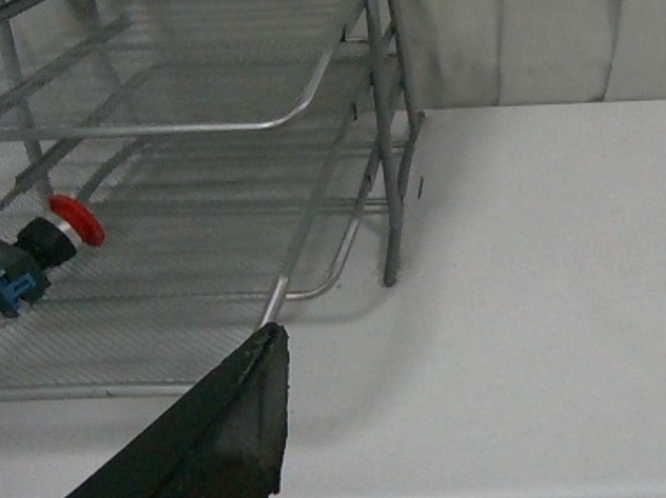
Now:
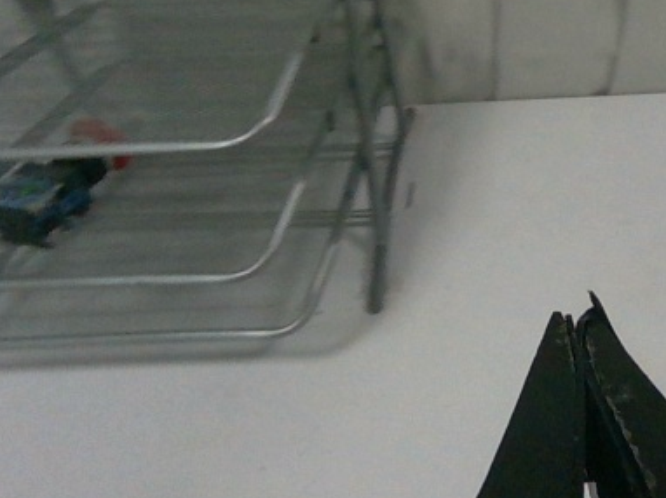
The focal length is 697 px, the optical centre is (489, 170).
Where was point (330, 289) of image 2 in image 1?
[349, 266]
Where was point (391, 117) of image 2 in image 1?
[404, 120]
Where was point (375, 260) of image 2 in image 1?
[390, 240]
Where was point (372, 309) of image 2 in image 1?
[386, 283]
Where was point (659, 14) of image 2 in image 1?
[650, 26]
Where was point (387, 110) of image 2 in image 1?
[401, 114]
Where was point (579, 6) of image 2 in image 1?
[576, 18]
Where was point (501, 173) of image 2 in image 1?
[503, 168]
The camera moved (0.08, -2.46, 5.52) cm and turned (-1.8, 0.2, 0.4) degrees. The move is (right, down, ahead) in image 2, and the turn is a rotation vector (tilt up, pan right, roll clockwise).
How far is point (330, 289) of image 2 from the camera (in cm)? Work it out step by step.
In image 1: (349, 266)
Lens distortion: small
Without the rotation = (349, 266) rotated by (1.8, -0.2, -0.4) degrees = (348, 245)
Disparity in y = 245 − 289 = -44 px
Pixels from centre = 245 − 170 = 75 px
Depth = (focal length × move down − pixels from centre × move ahead) / disparity = (697 × (-2.46) − 75 × 5.52) / (-44) = (-1714.62 − 414) / (-44) = -2128.62 / (-44) = 48.4 cm
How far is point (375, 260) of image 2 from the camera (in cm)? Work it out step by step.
In image 1: (390, 240)
Lens distortion: small
Without the rotation = (390, 240) rotated by (1.8, -0.2, -0.4) degrees = (388, 219)
Disparity in y = 219 − 260 = -41 px
Pixels from centre = 219 − 170 = 49 px
Depth = (focal length × move down − pixels from centre × move ahead) / disparity = (697 × (-2.46) − 49 × 5.52) / (-41) = (-1714.62 − 270.48) / (-41) = -1985.1 / (-41) = 48.4 cm
